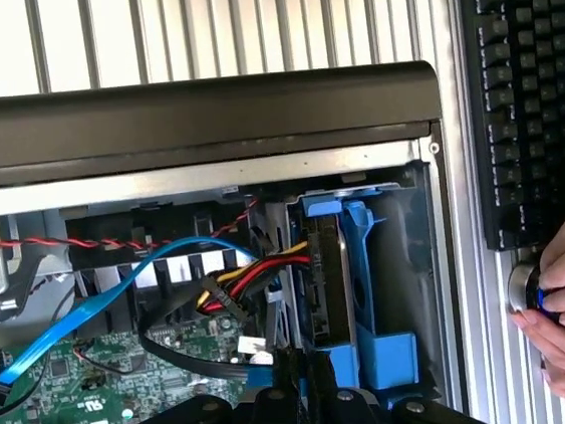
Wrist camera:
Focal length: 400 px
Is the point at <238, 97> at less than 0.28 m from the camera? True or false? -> True.
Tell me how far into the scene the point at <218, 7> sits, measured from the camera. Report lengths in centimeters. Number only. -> 33.0
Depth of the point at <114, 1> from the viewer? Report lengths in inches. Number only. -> 12.4
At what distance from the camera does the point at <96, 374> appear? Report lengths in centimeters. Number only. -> 30.0
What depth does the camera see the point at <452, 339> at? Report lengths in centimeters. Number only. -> 19.1
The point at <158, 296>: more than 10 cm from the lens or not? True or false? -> True.
